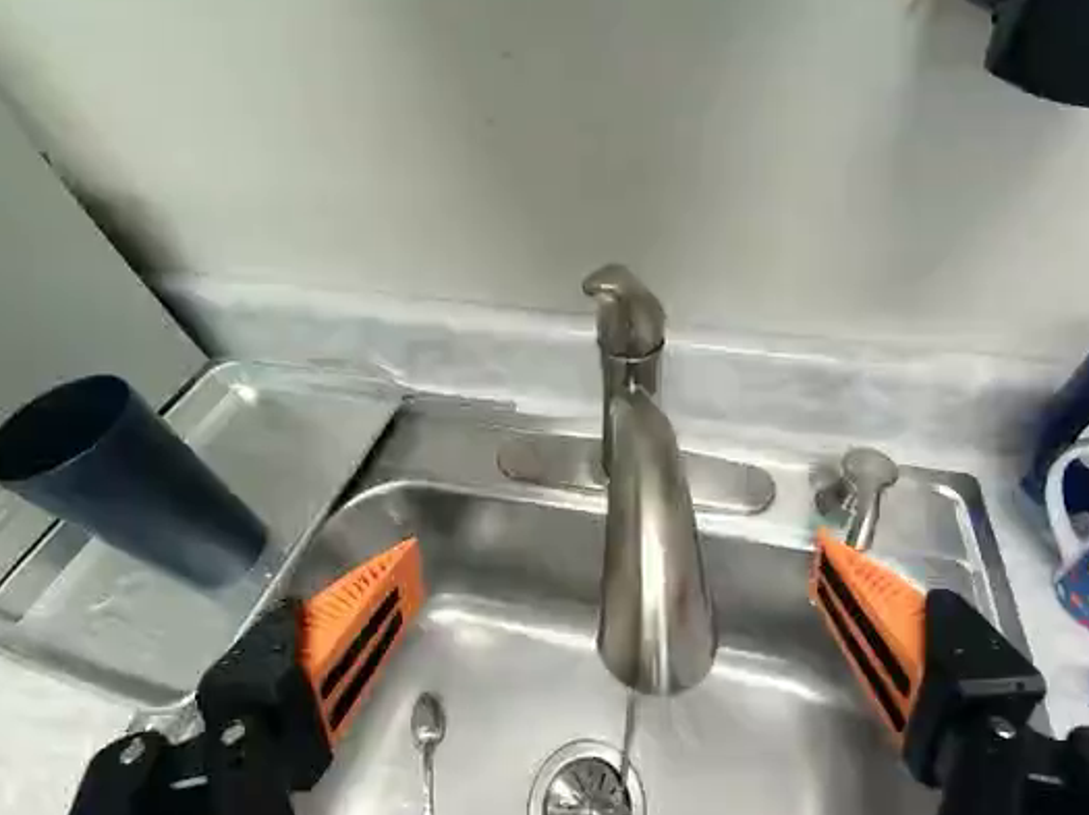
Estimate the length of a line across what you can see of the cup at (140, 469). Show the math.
Actual size ≈ 8.8 cm
Edges: (103, 539), (167, 421)
Size in the image = √((167 - 103)² + (539 - 421)²) = 134 px
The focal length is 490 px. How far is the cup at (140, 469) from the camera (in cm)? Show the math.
Depth = focal length · actual size / size in the image = 490 · 8.8 / 134 = 32.2 cm
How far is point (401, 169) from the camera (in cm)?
39.2
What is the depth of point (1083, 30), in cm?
18.8
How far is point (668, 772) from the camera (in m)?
0.483
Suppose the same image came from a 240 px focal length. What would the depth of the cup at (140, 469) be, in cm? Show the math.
Depth = focal length · actual size / size in the image = 240 · 8.8 / 134 = 15.8 cm
